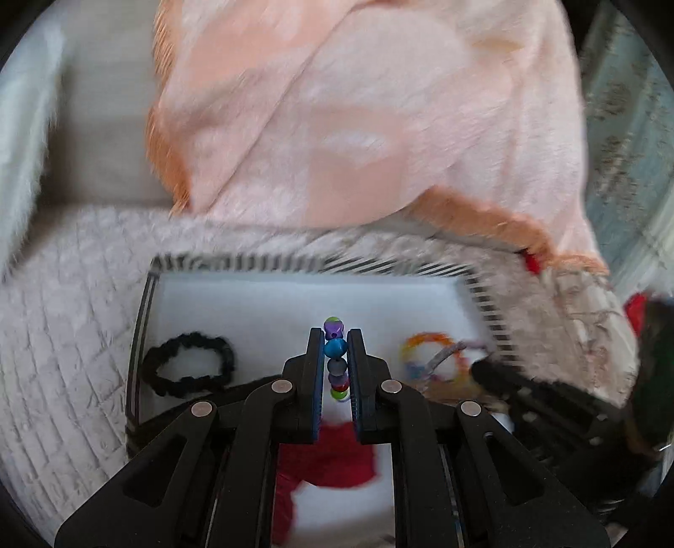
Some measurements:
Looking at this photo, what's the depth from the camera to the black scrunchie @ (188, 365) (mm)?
That's 160 mm.

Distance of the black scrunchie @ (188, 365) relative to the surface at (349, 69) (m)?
Straight line: 0.293 m.

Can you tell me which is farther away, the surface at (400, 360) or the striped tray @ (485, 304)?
The striped tray @ (485, 304) is deeper.

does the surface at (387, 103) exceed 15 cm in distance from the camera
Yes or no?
yes

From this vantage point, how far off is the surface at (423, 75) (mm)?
That's 199 mm.

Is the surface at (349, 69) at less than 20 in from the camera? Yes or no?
yes

